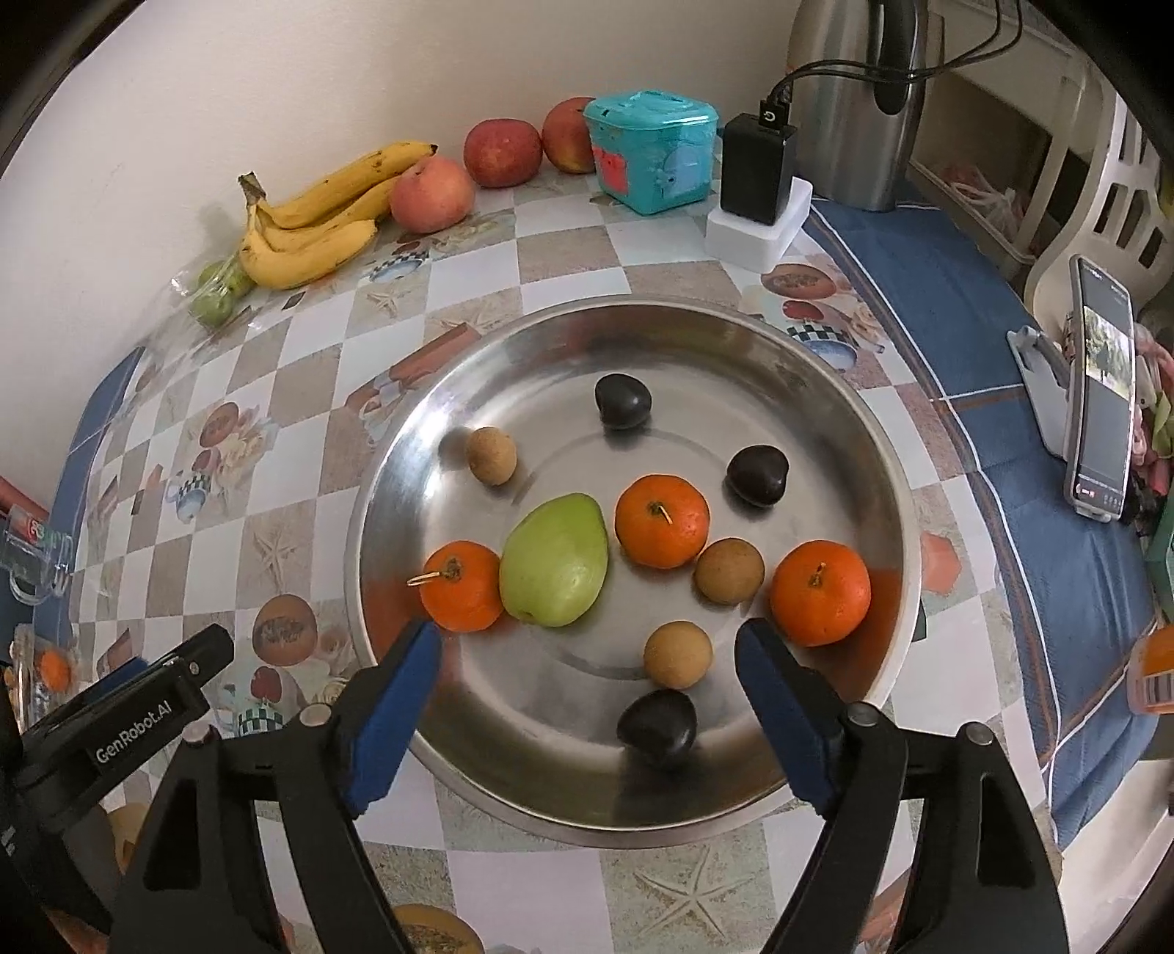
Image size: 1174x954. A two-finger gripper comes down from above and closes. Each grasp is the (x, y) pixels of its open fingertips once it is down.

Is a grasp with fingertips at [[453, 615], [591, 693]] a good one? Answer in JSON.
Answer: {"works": false, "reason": "misses"}

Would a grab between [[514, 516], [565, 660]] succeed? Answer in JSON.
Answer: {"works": true}

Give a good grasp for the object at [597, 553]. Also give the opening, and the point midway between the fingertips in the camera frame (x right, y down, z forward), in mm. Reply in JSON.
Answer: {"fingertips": [[548, 669], [556, 478]], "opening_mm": 82, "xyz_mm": [-13, 26, 183]}

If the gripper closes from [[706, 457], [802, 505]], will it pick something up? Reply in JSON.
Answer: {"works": true}

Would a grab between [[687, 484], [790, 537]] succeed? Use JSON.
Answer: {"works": false, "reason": "slips"}

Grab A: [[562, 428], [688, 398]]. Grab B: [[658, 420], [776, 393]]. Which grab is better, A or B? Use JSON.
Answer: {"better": "A", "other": "finger_hits_object"}

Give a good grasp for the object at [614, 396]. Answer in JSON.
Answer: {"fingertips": [[576, 414], [673, 405]]}

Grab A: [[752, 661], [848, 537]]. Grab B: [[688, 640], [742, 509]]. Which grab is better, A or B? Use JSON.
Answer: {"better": "A", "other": "blocked"}

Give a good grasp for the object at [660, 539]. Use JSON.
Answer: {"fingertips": [[754, 663], [832, 528]]}

